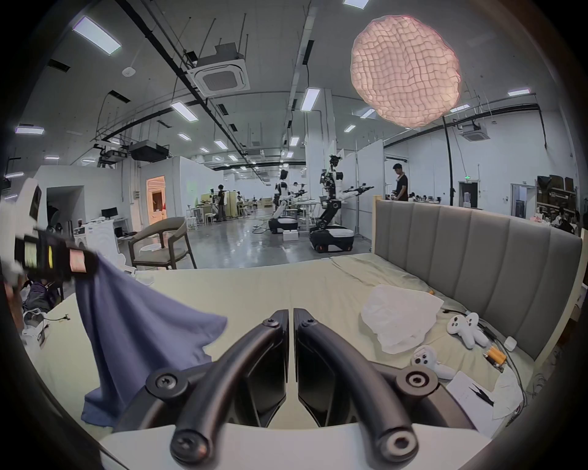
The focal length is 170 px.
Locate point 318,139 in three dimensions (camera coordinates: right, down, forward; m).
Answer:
(0.874, -3.421, 5.530)

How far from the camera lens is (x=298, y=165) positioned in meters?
7.118

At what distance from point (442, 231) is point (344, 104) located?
721.7cm

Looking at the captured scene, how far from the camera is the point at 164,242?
169.5 centimetres

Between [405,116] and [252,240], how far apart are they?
3.509 metres

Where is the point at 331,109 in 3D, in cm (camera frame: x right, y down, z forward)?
(136.6, -462.2, 521.9)

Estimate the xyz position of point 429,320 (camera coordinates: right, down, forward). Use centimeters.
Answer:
(40.4, 25.4, 37.4)

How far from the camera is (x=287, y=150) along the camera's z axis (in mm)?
7218

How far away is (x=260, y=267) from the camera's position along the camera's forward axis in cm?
98.8

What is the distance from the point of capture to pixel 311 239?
8.998 ft

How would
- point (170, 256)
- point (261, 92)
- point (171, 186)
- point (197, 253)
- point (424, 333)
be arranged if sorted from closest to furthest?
1. point (424, 333)
2. point (170, 256)
3. point (197, 253)
4. point (261, 92)
5. point (171, 186)

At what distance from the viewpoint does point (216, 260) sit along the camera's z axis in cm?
271.2

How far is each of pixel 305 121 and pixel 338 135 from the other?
1.935 meters

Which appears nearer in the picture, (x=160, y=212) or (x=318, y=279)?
(x=318, y=279)

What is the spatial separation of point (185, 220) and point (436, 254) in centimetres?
195.3

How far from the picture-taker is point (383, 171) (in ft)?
7.684

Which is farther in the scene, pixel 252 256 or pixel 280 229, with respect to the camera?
pixel 280 229

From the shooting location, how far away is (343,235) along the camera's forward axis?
2.599 m

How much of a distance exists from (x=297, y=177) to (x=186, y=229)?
20.984 ft

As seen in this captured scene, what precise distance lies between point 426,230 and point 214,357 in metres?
0.910

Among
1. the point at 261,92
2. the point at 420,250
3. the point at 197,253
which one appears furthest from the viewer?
the point at 261,92

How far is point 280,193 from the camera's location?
4065 mm
